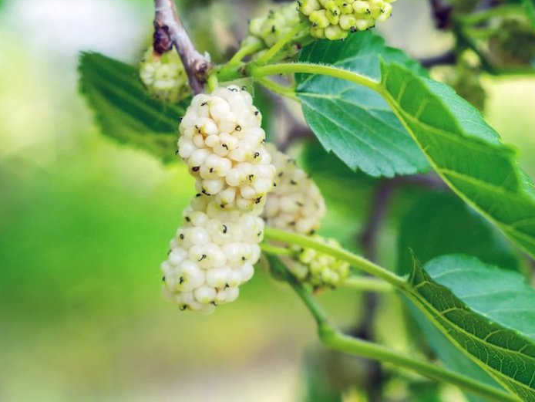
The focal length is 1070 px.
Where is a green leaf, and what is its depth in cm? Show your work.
Location: (358, 109)
Edge pixels: (324, 41), (390, 175)
Apparent size = √((390 − 324)² + (175 − 41)²) = 149 px
Real size ≈ 3.3 cm
Distance from the camera = focal length × real size / apparent size = 1070 × 3.3 / 149 = 23.7 cm
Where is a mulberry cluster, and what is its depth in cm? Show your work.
Location: (220, 200)
Edge pixels: (204, 311), (233, 86)
Apparent size = √((233 − 204)² + (311 − 86)²) = 227 px
Real size ≈ 4.5 cm
Distance from the camera = focal length × real size / apparent size = 1070 × 4.5 / 227 = 21.2 cm
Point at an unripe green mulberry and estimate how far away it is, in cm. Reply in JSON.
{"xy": [348, 5], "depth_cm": 21.2}
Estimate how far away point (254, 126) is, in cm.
21.2
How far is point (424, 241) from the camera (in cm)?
32.1
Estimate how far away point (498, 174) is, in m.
0.194
